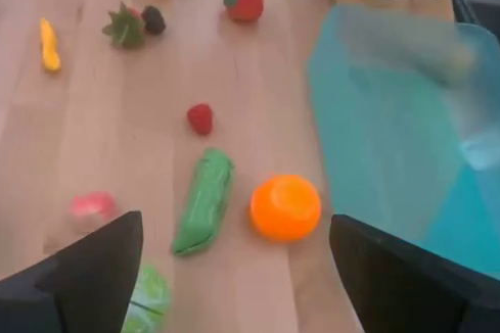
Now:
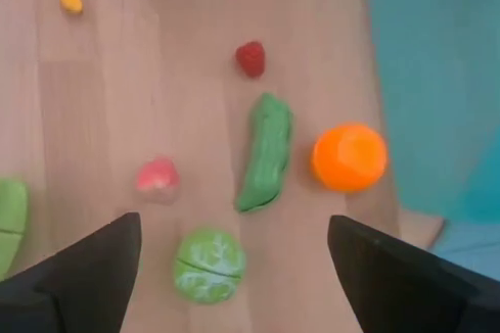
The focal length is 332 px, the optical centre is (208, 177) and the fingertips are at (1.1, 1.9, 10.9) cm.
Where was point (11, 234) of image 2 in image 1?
out of view
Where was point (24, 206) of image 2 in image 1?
out of view
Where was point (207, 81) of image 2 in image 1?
[158, 134]
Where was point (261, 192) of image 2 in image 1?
[194, 232]
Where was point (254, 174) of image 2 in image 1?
[189, 215]
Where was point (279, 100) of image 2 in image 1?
[222, 153]
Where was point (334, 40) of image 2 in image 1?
[279, 112]
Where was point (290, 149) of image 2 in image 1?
[229, 197]
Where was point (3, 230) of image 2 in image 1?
out of view
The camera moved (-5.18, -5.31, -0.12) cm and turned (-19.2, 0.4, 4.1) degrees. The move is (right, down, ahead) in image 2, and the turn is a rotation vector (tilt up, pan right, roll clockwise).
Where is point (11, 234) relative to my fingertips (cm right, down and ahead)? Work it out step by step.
Match in image 1: out of view, so can't triangulate
Depth ≈ 20.5 cm
Right of the camera = (x - centre x) × depth / focal length = (11 - 208) × 20.5 / 332 = -12.2 cm
Down from the camera = (y - centre y) × depth / focal length = (234 - 177) × 20.5 / 332 = 3.5 cm
From the fingertips = (right, down, depth) - fingertips = (-12.2, 3.5, 20.5) - (1.1, 1.9, 10.9) = (-13.3, 1.6, 9.6) cm
Between the fingers? no
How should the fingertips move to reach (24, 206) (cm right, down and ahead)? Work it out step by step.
Match in image 1: out of view, so can't triangulate
Depth ≈ 21.0 cm
Right of the camera = (x - centre x) × depth / focal length = (24 - 208) × 21.0 / 332 = -11.6 cm
Down from the camera = (y - centre y) × depth / focal length = (206 - 177) × 21.0 / 332 = 1.8 cm
From the fingertips = (right, down, depth) - fingertips = (-11.6, 1.8, 21.0) - (1.1, 1.9, 10.9) = (-12.7, -0.1, 10.1) cm
Between the fingers? no
